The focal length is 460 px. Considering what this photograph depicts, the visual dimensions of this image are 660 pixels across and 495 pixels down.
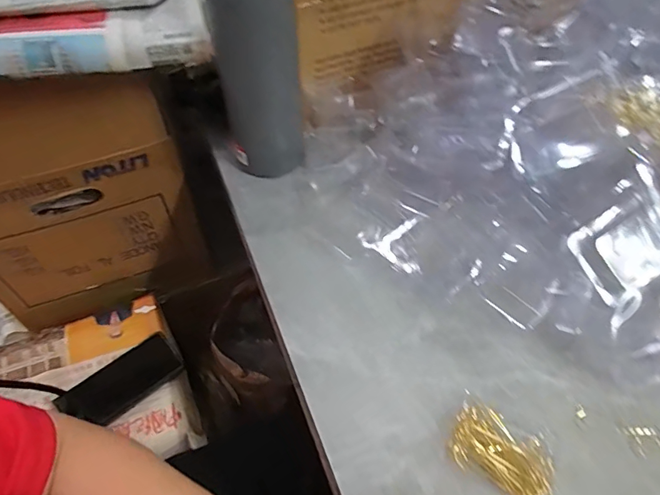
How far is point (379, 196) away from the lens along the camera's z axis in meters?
0.484

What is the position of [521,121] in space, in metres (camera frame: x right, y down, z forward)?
(0.180, -0.118, 0.436)

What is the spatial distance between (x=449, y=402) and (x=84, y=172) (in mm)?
522

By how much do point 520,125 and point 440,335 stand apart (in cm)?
21.0

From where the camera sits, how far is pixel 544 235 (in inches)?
17.03

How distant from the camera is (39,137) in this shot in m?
0.531

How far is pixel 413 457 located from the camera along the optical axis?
0.346 meters

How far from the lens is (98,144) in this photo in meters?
0.574

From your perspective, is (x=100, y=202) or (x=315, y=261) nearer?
(x=315, y=261)

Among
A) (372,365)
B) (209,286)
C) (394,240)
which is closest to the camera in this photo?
(372,365)

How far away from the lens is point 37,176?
57.8cm

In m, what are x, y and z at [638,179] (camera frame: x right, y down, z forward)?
(0.265, -0.059, 0.399)

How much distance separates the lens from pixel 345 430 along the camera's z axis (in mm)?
363

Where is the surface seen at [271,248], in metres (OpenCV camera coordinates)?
(-0.062, 0.001, 0.489)

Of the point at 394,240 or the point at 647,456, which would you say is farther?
the point at 394,240

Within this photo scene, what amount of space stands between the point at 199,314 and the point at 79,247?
23.2 cm

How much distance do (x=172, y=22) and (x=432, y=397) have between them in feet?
1.413

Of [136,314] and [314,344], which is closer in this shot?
[314,344]

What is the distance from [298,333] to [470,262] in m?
0.176

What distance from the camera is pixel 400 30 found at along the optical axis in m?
0.555

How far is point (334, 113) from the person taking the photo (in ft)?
1.855

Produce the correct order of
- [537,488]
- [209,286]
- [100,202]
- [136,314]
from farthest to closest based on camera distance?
[209,286]
[136,314]
[100,202]
[537,488]
